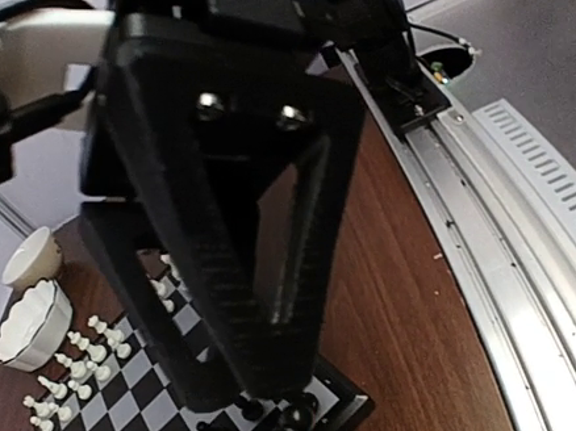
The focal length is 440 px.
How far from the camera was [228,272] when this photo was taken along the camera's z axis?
87 millimetres

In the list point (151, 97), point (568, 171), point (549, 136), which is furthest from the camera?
point (549, 136)

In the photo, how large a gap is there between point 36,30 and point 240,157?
6.8 cm

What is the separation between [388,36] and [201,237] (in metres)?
0.423

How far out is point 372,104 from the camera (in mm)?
519

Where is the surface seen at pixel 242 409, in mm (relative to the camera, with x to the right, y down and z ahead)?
(-31, 135, 288)

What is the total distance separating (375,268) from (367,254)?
0.060ft

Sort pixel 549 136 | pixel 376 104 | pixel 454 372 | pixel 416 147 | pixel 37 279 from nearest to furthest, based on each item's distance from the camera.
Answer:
1. pixel 454 372
2. pixel 549 136
3. pixel 416 147
4. pixel 376 104
5. pixel 37 279

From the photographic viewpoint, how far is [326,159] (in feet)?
0.350

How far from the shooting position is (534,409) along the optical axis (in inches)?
8.38

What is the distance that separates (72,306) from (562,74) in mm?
660

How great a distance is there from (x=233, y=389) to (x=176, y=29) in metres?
0.104

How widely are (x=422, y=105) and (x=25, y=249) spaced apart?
2.112ft

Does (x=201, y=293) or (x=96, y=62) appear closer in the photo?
(x=201, y=293)

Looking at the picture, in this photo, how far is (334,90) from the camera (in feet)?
0.358

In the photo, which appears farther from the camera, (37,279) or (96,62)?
(37,279)

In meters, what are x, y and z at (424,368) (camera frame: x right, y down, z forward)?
(0.090, 0.099, 0.269)

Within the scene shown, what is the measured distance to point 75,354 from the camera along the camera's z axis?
0.474 meters

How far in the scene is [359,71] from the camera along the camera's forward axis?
576 millimetres

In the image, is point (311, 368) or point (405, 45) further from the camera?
point (405, 45)

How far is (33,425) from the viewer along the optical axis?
0.391 meters

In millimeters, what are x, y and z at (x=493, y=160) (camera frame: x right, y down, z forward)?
(180, -48, 357)

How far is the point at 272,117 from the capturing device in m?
0.101
